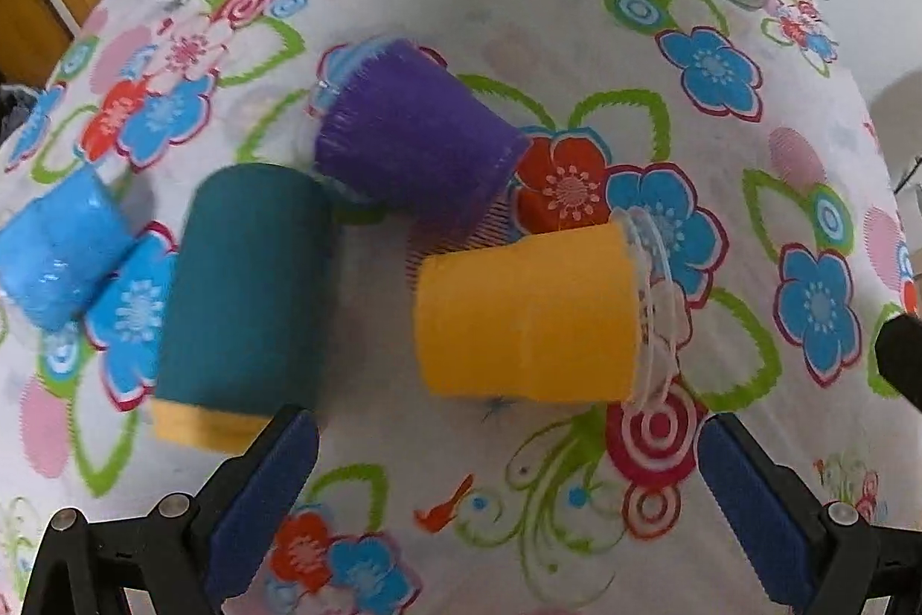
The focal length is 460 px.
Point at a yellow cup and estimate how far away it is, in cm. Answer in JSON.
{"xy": [531, 314], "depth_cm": 14.2}
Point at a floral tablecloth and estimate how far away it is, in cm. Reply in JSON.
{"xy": [501, 541], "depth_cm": 17.1}
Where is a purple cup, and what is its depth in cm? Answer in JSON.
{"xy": [420, 132], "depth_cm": 15.9}
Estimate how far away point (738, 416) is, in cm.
19.8
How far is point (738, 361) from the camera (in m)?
0.21
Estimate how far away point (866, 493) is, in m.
0.19
